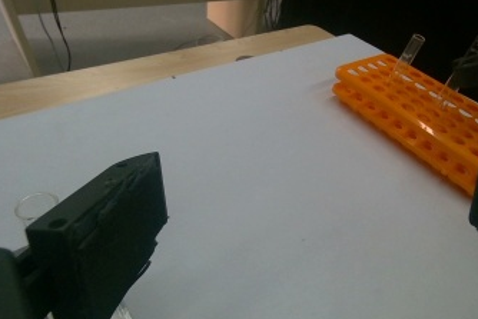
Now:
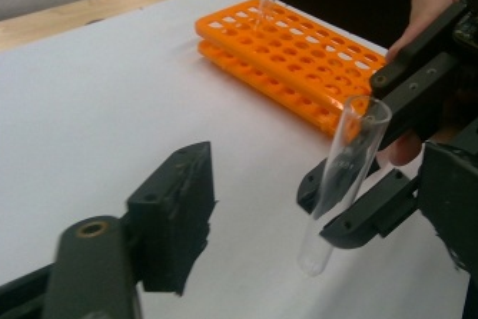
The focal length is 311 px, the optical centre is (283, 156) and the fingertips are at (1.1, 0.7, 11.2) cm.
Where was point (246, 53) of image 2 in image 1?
[380, 99]
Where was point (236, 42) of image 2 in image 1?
[371, 88]
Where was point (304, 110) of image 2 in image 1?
[427, 154]
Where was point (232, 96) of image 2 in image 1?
[358, 132]
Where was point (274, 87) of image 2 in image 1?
[399, 130]
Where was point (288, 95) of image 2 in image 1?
[411, 138]
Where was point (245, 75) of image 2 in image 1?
[373, 116]
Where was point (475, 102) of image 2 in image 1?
out of view
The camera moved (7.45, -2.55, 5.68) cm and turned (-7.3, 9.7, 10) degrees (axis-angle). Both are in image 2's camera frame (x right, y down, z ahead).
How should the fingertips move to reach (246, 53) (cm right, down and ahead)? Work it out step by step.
Same point in image 1: (380, 99)
Lens distortion: small
With the camera's turn undone = (380, 99) rotated by (7.3, -9.7, -10) degrees = (312, 48)
Parallax in x = 312 - 246 = 66 px
Pixels from centre = 312 - 283 = 29 px
Depth = (focal length * move right - pixels from centre * move ahead) / parallax = (311 * 7.45 - 29 * 5.68) / 66 = (2316.95 - 164.72) / 66 = 2152.23 / 66 = 32.6 cm
Right of the camera = (x - centre x) * depth / focal length = (246 - 283) * 32.6 / 311 = -3.9 cm
Down from the camera = (y - centre y) * depth / focal length = (53 - 156) * 32.6 / 311 = -10.8 cm
From the fingertips = (right, down, depth) - fingertips = (-3.9, -10.8, 32.6) - (1.1, 0.7, 11.2) = (-5.0, -11.5, 21.4) cm
Between the fingers? no
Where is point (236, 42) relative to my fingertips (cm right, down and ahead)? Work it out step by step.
Same point in image 1: (371, 88)
Lens distortion: small
With the camera's turn undone = (371, 88) rotated by (7.3, -9.7, -10) degrees = (302, 38)
Parallax in x = 302 - 236 = 66 px
Pixels from centre = 302 - 283 = 19 px
Depth = (focal length * move right - pixels from centre * move ahead) / parallax = (311 * 7.45 - 19 * 5.68) / 66 = (2316.95 - 107.92) / 66 = 2209.03 / 66 = 33.5 cm
Right of the camera = (x - centre x) * depth / focal length = (236 - 283) * 33.5 / 311 = -5.1 cm
Down from the camera = (y - centre y) * depth / focal length = (42 - 156) * 33.5 / 311 = -12.3 cm
From the fingertips = (right, down, depth) - fingertips = (-5.1, -12.3, 33.5) - (1.1, 0.7, 11.2) = (-6.2, -13.0, 22.3) cm
Between the fingers? no
